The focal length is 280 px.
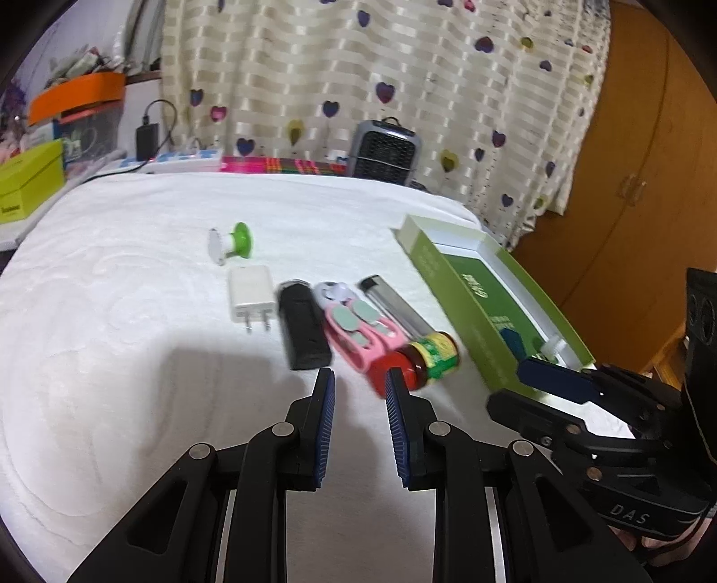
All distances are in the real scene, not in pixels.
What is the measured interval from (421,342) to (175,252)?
0.225 meters

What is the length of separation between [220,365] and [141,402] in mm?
59

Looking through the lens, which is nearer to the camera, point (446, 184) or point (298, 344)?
point (298, 344)

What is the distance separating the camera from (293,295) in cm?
18.9

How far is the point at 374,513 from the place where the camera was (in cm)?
11.5

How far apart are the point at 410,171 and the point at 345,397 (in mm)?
411

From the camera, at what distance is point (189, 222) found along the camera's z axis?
24.8 centimetres

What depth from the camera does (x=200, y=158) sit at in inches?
14.56

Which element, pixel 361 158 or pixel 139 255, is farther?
pixel 361 158

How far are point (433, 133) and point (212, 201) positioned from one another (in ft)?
2.283

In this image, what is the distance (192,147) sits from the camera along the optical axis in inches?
14.92

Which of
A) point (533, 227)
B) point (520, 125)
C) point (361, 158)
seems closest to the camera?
point (361, 158)

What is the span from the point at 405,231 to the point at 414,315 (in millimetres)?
133

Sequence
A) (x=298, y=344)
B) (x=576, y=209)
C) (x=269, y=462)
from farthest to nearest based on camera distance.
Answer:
(x=576, y=209), (x=298, y=344), (x=269, y=462)

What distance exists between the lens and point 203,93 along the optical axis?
0.434 metres

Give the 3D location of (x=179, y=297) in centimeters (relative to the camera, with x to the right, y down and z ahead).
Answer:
(-13.8, -0.5, 18.1)

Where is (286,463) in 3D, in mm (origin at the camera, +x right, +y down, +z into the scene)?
(-20, 45, 68)

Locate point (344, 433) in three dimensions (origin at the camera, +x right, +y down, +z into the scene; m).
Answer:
(-0.008, 0.075, 0.148)

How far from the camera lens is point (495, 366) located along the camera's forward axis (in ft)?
0.637

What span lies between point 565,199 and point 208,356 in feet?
3.745

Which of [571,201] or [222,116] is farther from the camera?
[571,201]

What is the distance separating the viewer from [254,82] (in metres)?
0.448

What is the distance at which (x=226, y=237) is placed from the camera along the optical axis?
0.705 ft
